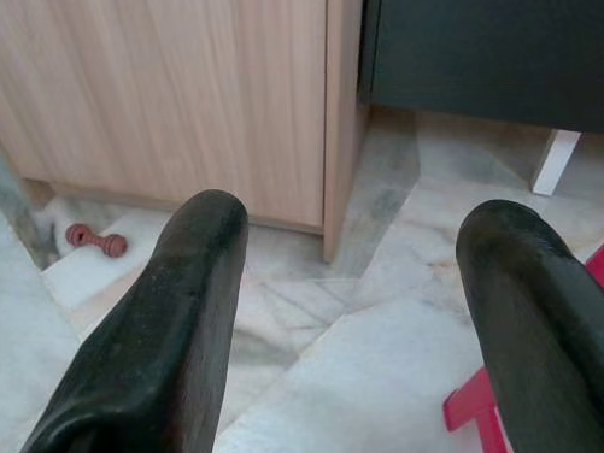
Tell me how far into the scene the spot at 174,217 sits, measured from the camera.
97 mm
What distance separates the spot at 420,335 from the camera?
756 mm
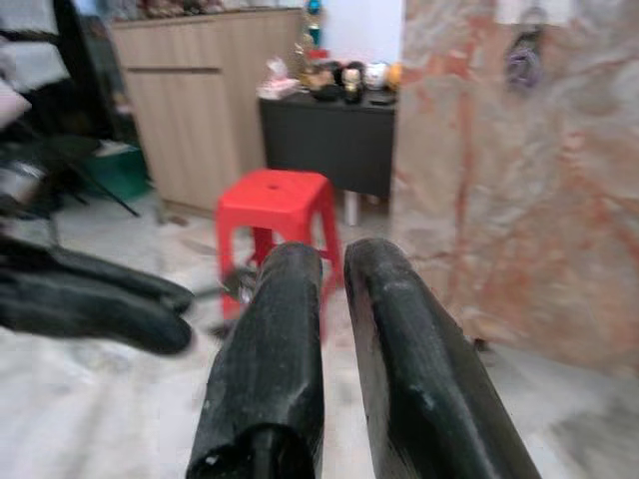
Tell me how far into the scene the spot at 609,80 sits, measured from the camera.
589 mm
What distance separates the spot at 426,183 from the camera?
798 mm
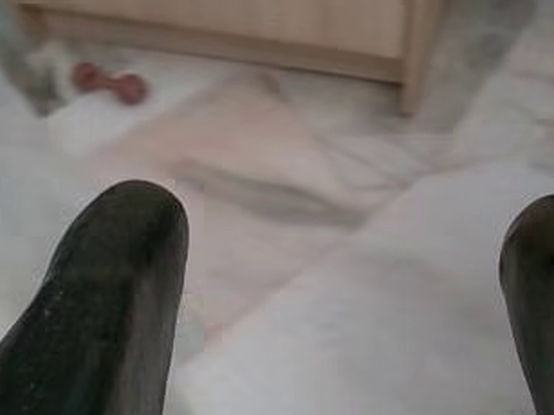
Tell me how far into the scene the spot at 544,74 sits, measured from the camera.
990 mm
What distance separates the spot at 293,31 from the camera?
907 mm
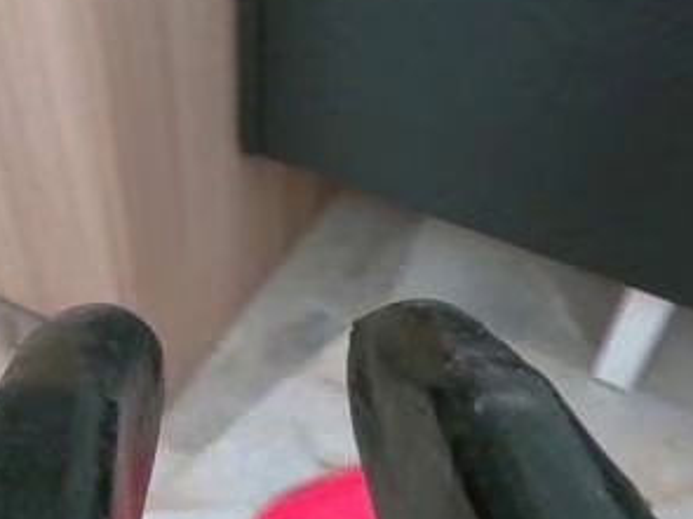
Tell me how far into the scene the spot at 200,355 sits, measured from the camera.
952 mm
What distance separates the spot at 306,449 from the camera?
908 mm
